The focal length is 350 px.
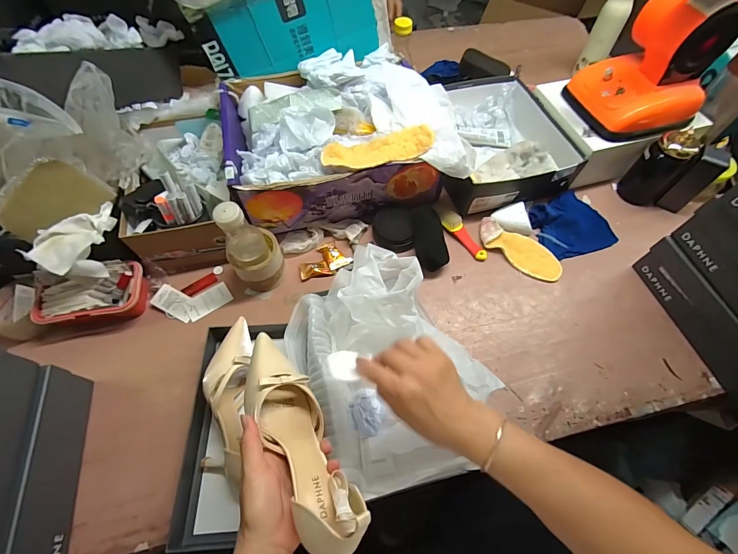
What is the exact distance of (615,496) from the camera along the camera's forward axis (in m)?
0.297

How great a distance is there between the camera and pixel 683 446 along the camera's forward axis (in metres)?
0.800

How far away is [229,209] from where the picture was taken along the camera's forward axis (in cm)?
50.4

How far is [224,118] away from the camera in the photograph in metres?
0.669

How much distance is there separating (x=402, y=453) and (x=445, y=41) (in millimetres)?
1159

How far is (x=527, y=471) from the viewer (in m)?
0.318

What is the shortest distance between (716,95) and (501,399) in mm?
781

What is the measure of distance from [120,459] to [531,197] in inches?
33.80

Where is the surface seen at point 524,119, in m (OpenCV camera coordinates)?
(0.369, -0.371, 0.819)

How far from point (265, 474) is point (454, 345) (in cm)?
26.9

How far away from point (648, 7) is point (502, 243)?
0.490 m

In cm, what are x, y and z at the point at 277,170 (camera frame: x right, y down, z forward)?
(-15.8, -18.4, 60.3)

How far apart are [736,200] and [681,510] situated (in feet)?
2.244

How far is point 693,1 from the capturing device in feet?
1.861

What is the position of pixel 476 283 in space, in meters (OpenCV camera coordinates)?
(0.206, 0.014, 0.660)

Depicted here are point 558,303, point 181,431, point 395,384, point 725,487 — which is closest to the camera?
point 395,384

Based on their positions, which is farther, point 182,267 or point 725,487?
point 725,487

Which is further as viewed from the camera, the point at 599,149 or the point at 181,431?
the point at 599,149

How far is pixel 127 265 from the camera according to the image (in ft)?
1.997

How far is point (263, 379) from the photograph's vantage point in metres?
0.379

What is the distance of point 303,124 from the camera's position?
0.626m

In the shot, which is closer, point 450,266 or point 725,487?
point 450,266

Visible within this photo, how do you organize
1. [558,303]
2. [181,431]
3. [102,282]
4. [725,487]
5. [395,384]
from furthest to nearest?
[725,487], [558,303], [102,282], [181,431], [395,384]
